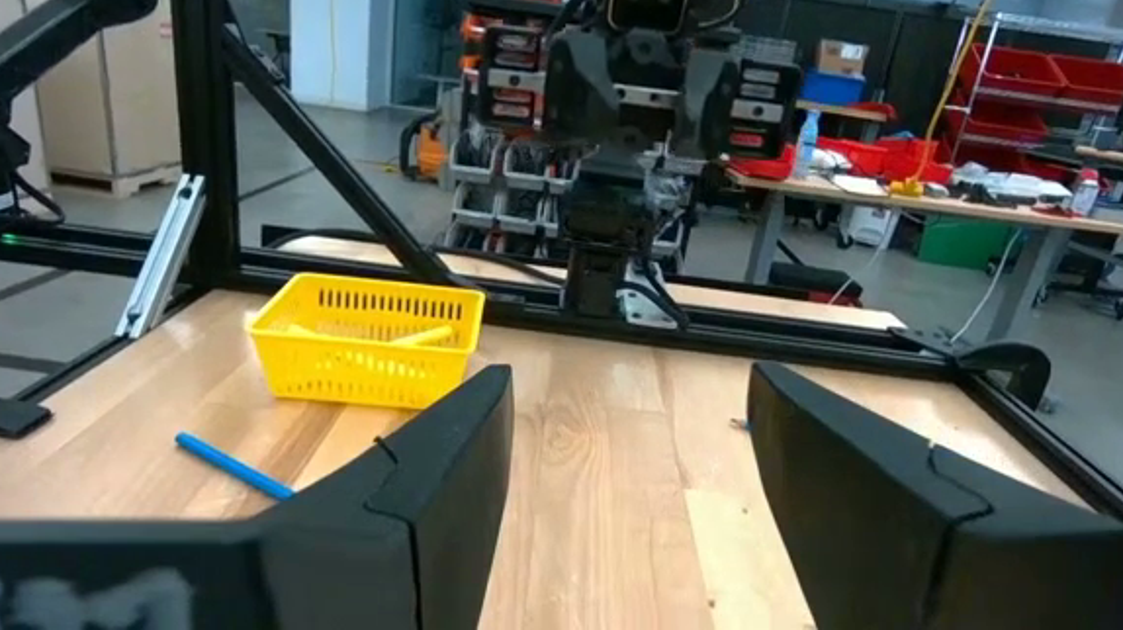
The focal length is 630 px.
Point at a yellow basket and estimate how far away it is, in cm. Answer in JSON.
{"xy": [333, 317], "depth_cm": 52.4}
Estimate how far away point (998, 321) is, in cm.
283.4
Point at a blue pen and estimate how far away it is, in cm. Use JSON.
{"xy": [198, 447], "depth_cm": 37.4}
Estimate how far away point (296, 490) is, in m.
0.36
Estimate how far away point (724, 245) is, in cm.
377.0
